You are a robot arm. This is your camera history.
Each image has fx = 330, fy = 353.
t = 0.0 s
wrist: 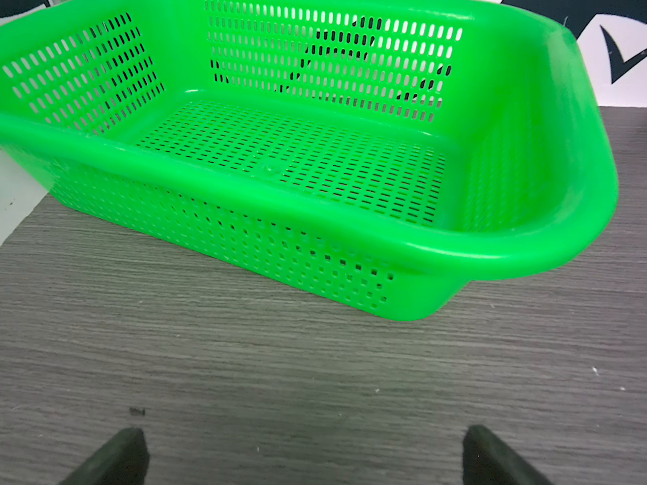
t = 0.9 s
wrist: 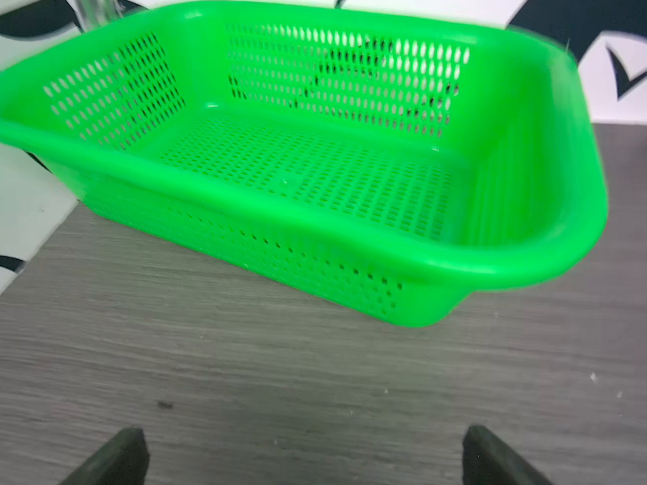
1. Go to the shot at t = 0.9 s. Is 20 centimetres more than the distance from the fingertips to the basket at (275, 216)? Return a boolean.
True
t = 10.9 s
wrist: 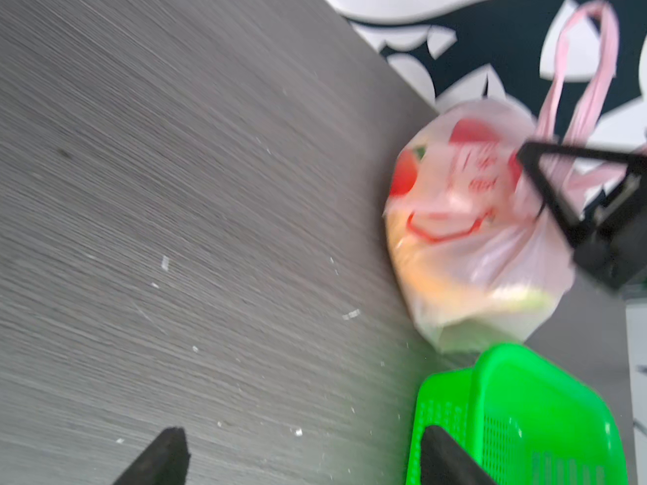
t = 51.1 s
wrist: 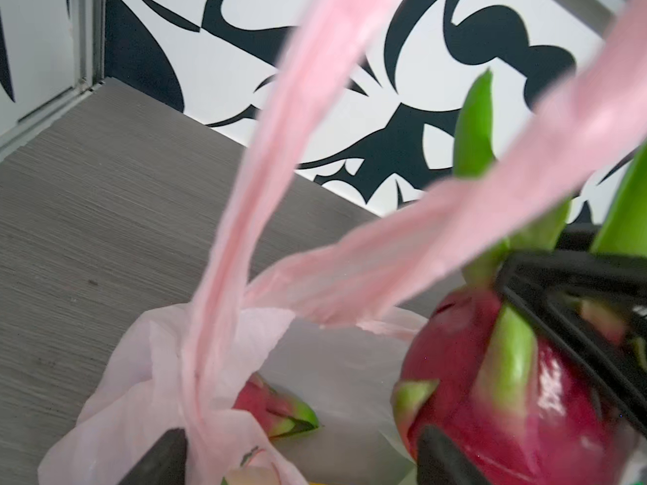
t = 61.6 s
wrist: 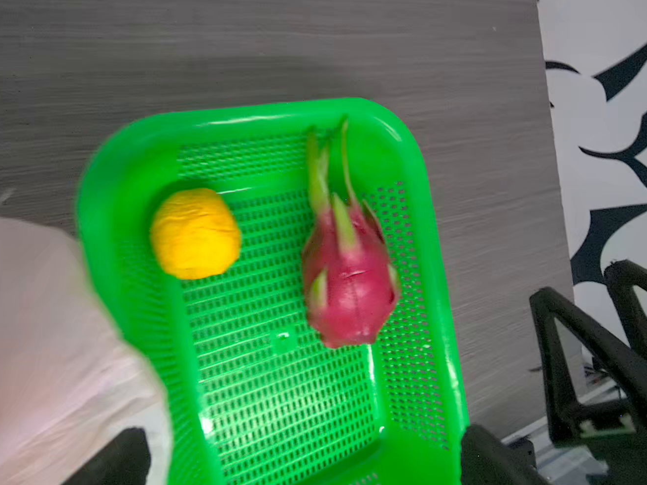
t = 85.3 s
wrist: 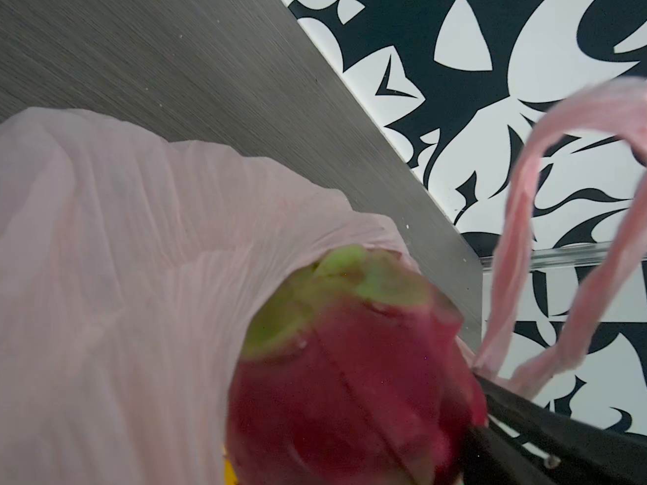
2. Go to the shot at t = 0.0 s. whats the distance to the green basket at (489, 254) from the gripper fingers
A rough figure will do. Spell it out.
Eight centimetres.
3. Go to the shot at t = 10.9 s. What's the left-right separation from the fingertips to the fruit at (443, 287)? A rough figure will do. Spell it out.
Right by fourteen centimetres.
